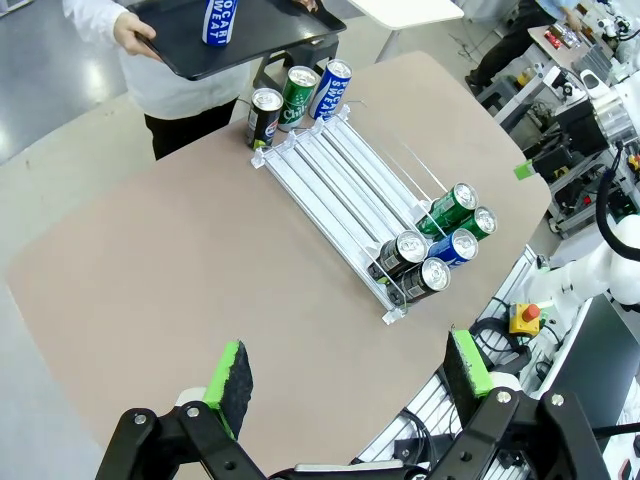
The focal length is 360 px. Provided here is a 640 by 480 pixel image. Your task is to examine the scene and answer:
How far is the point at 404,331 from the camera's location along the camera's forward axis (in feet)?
2.002

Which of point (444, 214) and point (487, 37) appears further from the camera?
point (487, 37)

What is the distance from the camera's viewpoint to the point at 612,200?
1.838 metres

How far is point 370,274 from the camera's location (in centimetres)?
61.5

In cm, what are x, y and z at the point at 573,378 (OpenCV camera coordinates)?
(71.2, 37.6, 78.8)

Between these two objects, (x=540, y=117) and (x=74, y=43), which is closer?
(x=74, y=43)

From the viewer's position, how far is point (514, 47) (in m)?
1.898

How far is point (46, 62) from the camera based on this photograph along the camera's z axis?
1549 mm

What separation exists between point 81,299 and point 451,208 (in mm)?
616

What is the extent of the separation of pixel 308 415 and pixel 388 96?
718 millimetres

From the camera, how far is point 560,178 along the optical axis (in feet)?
6.614

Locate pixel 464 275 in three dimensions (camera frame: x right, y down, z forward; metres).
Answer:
(0.294, 0.063, 0.693)

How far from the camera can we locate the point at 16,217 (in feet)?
4.046

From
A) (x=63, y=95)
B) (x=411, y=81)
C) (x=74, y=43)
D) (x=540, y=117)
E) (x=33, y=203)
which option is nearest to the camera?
(x=411, y=81)

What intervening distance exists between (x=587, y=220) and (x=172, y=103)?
255.4 cm

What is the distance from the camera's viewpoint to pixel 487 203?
792 mm

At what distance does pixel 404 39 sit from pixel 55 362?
297.4 cm

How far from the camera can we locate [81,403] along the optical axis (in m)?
0.414

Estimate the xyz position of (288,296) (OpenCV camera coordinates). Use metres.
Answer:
(-0.049, 0.083, 0.572)

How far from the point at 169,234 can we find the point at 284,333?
242mm

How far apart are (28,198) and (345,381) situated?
162.5 cm

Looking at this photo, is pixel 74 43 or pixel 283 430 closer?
pixel 283 430

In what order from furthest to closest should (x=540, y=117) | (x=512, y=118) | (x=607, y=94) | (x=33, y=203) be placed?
(x=540, y=117)
(x=512, y=118)
(x=33, y=203)
(x=607, y=94)
